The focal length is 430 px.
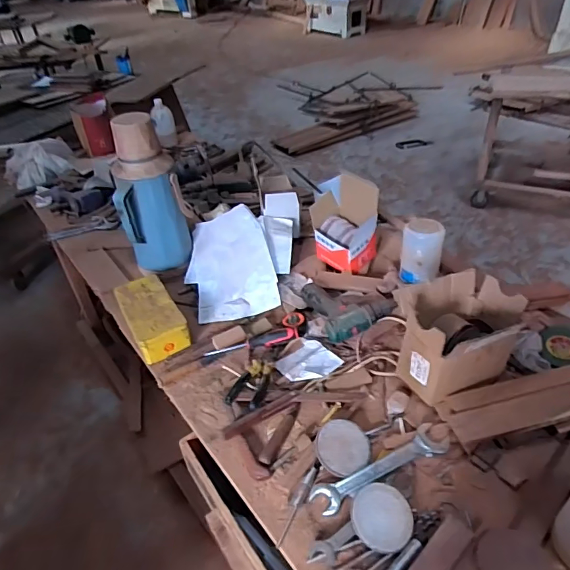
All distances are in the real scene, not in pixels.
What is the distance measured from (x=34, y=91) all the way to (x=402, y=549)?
2.695 m

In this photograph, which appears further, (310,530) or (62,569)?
(62,569)

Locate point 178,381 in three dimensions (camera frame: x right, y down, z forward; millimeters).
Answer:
(-224, 203, 907)

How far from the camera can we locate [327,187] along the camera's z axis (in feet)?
4.527

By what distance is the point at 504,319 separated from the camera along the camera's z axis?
2.713 ft

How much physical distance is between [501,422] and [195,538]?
0.985 metres

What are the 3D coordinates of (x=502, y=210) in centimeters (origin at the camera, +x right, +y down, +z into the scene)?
(131.4, -44.7, 260.6)

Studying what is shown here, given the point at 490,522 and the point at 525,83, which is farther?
the point at 525,83

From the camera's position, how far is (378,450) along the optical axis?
0.763 metres

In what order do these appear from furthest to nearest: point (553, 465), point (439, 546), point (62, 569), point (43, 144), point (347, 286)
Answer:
point (43, 144)
point (62, 569)
point (347, 286)
point (553, 465)
point (439, 546)

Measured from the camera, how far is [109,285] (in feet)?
3.803

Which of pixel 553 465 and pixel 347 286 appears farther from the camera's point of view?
pixel 347 286

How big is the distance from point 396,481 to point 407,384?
0.599 feet

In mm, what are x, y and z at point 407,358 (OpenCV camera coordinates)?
(232, 139, 818)

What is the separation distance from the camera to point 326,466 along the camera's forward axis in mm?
728

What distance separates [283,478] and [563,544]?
0.412 m

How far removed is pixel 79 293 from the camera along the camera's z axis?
1.753 meters

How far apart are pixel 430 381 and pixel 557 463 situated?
0.229 m

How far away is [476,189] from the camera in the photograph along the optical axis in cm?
252.1

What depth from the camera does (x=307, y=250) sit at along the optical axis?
1.231 metres

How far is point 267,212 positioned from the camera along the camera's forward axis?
1201mm

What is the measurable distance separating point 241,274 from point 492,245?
5.556ft

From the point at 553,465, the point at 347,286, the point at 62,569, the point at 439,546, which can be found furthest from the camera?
the point at 62,569
